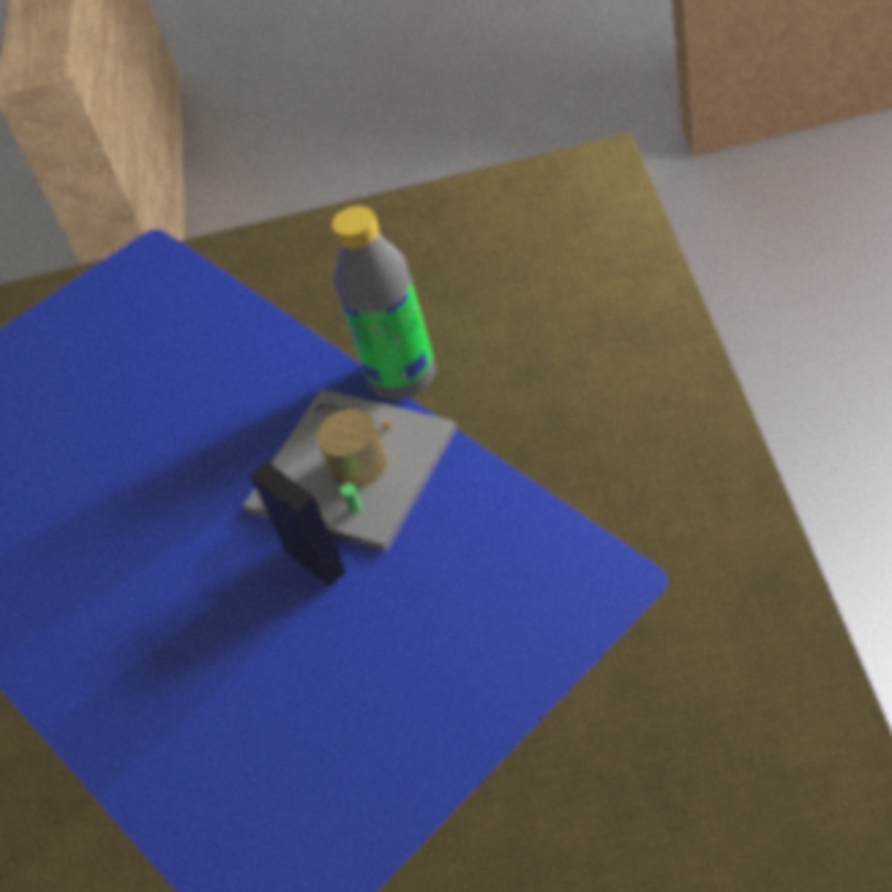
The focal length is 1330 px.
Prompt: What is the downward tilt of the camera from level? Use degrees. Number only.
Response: 49

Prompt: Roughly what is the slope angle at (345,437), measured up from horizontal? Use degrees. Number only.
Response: 1

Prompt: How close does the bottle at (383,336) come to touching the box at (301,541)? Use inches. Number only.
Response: 5.4

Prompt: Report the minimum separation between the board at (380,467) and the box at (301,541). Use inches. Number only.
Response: 0.3

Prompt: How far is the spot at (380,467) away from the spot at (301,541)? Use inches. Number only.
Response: 3.7

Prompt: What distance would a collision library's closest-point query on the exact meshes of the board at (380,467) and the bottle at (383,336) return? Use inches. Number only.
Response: 0.5

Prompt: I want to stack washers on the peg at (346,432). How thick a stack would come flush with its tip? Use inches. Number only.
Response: 1.5

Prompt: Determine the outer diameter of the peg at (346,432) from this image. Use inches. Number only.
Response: 1.7

